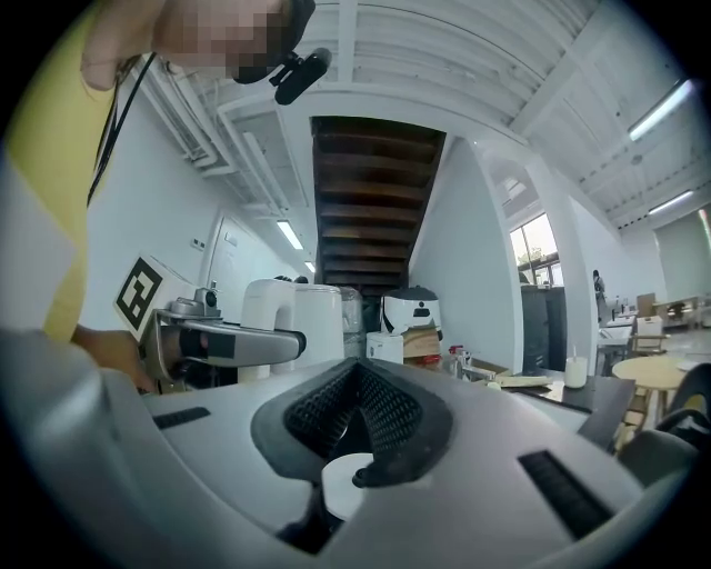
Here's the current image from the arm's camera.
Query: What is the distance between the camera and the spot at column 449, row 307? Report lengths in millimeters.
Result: Around 1521 millimeters.
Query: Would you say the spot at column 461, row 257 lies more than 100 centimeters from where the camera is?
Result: Yes.
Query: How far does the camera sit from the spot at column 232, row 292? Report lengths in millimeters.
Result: Around 2240 millimeters.
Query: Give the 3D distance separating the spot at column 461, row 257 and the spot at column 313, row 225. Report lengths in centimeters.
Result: Around 277.9 centimeters.
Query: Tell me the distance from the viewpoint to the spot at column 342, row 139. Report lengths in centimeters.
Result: Around 135.6 centimeters.
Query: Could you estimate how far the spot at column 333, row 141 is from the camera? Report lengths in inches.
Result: Around 54.2 inches.
